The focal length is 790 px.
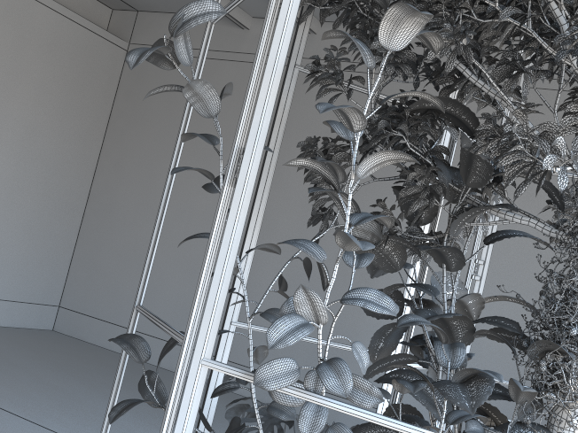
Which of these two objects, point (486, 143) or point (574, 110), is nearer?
point (574, 110)

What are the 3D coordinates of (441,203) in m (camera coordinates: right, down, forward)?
(0.70, -0.06, 3.57)

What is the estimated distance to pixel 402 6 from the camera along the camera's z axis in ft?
5.60

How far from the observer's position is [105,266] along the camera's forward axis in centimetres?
989

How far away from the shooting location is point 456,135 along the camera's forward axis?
3.16 m

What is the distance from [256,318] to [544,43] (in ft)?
21.8

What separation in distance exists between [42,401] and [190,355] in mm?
4470

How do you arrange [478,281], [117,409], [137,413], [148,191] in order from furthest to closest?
[148,191]
[137,413]
[478,281]
[117,409]

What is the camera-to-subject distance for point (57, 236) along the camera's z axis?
32.5 feet

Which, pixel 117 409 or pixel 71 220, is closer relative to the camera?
pixel 117 409

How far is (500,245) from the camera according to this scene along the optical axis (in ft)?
25.0

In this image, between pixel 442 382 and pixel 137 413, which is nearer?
pixel 442 382

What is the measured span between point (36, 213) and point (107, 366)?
89.3 inches

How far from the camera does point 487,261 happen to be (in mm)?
4194

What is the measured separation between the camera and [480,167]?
2.64 meters

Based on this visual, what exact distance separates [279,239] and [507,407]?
9.86 ft

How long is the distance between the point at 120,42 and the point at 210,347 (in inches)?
347

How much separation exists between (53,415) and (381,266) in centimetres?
374

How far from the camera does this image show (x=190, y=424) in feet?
6.70

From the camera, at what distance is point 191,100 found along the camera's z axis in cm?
229

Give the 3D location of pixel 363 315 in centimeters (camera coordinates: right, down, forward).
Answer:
(78, 103, 814)

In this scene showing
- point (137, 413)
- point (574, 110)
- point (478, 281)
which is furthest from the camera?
point (137, 413)

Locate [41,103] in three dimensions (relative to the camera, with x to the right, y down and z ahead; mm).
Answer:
(-2932, -1343, 9309)
